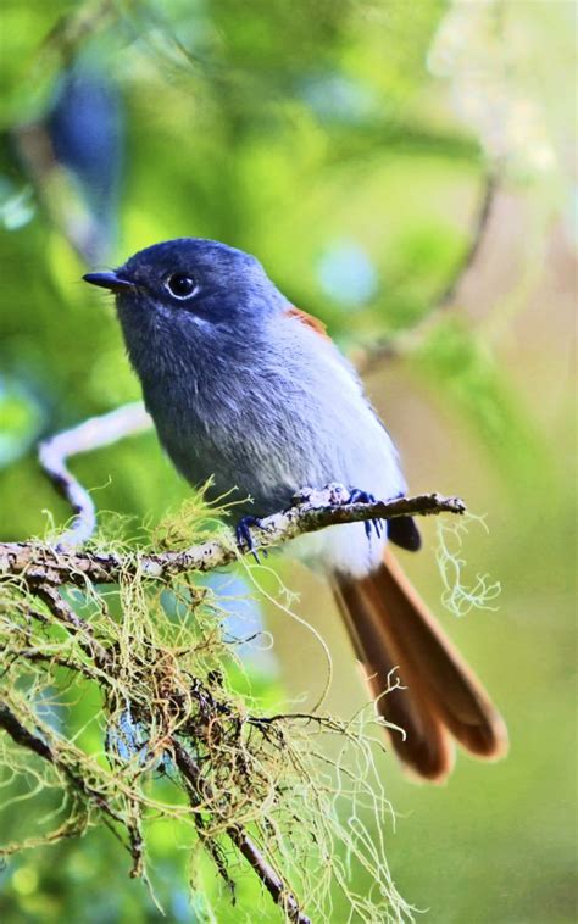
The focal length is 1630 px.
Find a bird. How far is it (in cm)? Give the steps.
Pixel: (284, 443)
Opposite edges: (156, 245), (482, 757)
Apparent span = sqrt((482 - 156)^2 + (757 - 245)^2) = 607 px
True span ≈ 13.5 cm
Depth = focal length * true span / apparent span = 1630 * 13.5 / 607 = 36.3 cm
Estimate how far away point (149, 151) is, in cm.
41.9
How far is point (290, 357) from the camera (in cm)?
35.9
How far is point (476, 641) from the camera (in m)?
0.384
